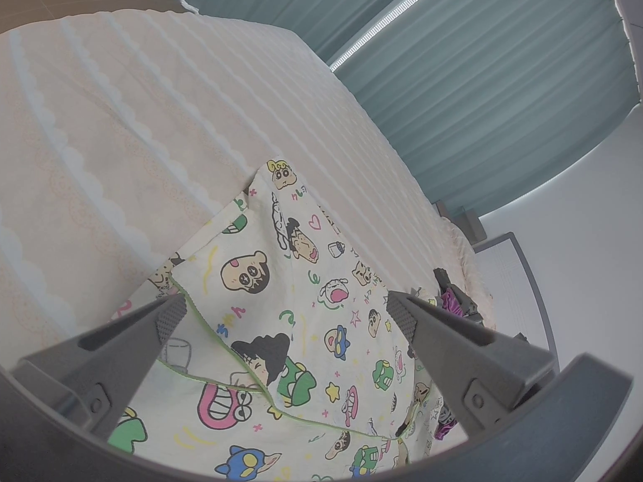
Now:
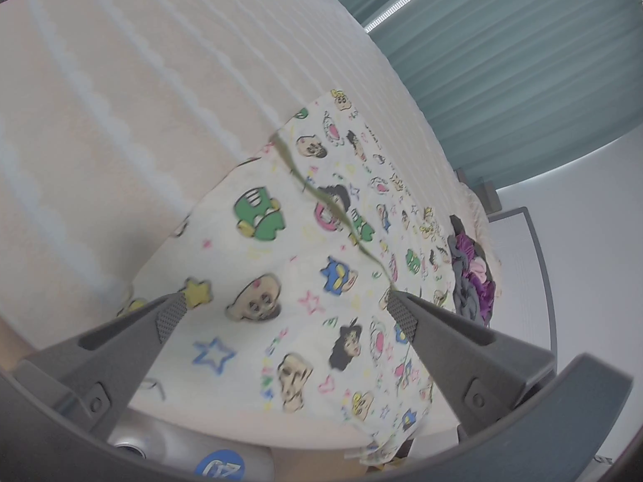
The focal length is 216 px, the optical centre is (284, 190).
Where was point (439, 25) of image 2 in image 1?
[407, 58]
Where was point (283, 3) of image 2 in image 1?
[221, 46]
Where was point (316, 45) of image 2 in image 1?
[256, 97]
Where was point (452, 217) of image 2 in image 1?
[436, 271]
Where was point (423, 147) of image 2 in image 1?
[398, 194]
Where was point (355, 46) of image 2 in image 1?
[314, 89]
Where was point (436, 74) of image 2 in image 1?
[407, 109]
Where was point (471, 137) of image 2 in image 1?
[448, 168]
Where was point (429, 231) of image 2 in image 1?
hidden
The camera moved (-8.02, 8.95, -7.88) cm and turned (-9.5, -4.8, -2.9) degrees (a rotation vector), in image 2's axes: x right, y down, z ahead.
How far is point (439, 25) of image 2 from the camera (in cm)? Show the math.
Same point in image 1: (407, 58)
Lens distortion: too large to triangulate
Depth ≈ 92.5 cm
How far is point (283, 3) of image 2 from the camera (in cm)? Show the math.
Same point in image 1: (221, 46)
Lens distortion: too large to triangulate
Depth ≈ 41.9 cm
